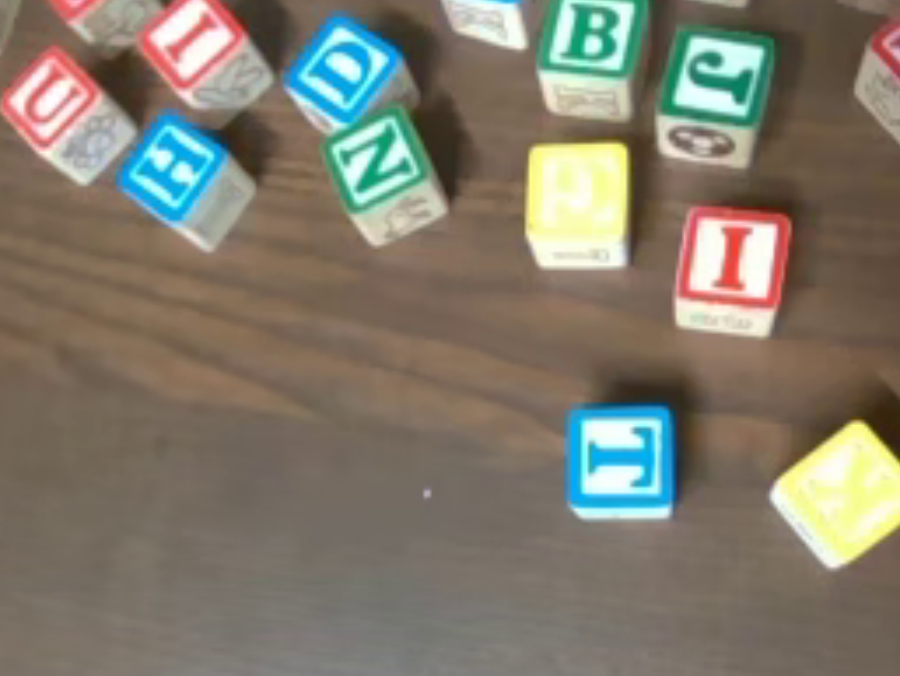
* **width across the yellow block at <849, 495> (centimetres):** 3.4
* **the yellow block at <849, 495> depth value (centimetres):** 31.9
